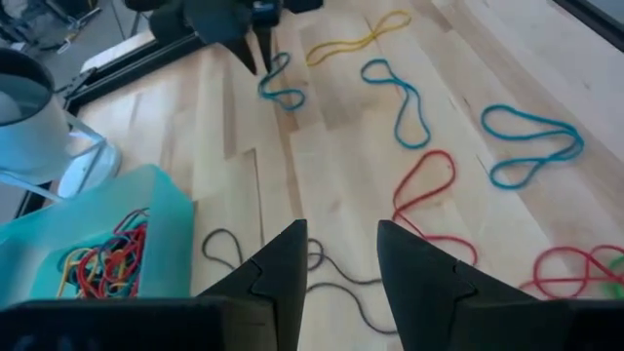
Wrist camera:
Relative to the gripper, is the mint-green bin located at (x=76, y=222) on the left? Return JSON.

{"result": true}

Give the along-axis distance from the fingertip plane to the mint-green bin located at (x=76, y=222). I need it in inches. Return JSON.

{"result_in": 9.3}

